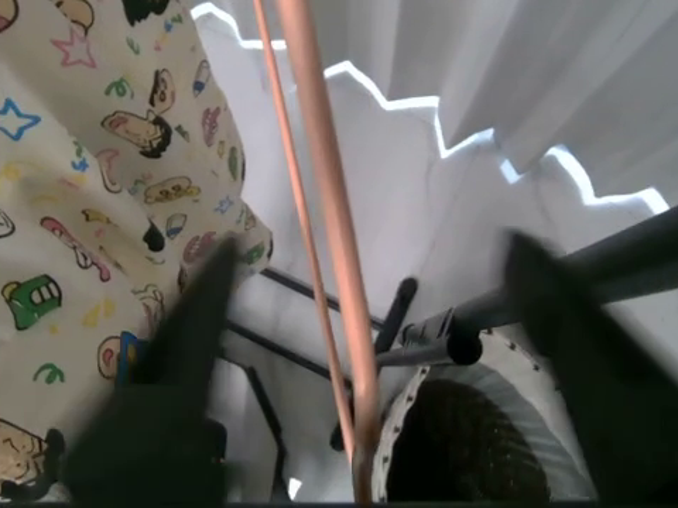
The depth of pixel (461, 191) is 1161 mm.
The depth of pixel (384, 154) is 1168 mm.
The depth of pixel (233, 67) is 1213 mm.
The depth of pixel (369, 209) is 1135 mm.
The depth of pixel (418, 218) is 1138 mm.
